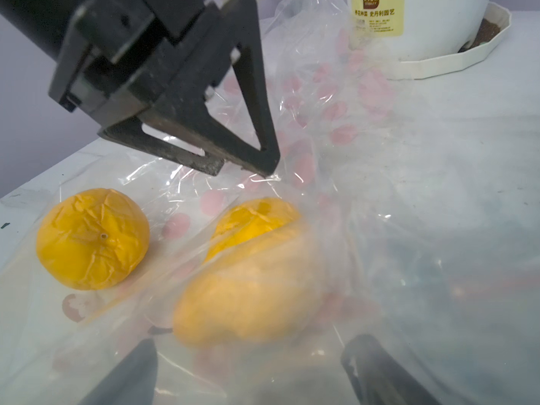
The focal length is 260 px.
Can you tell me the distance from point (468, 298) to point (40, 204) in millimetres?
430

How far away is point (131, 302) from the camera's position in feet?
0.605

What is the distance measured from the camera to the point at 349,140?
0.249 m

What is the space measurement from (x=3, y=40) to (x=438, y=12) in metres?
0.517

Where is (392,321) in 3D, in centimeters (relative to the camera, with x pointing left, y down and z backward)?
(-6.8, 6.1, -14.5)

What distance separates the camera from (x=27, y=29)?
0.088 meters

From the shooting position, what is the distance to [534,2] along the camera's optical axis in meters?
0.346

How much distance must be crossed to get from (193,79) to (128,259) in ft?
0.443

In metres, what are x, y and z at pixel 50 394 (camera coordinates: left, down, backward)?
(0.141, 0.115, -0.155)

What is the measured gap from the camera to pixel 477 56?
276mm

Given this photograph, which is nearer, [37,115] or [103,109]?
[103,109]

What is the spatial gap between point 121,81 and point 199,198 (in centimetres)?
15.9

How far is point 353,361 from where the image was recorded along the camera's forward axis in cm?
13.7

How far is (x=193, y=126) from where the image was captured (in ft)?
0.341

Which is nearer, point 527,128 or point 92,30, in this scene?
point 92,30

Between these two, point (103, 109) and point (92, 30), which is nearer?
point (92, 30)

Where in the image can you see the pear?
(246, 303)

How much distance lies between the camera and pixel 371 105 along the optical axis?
10.96 inches
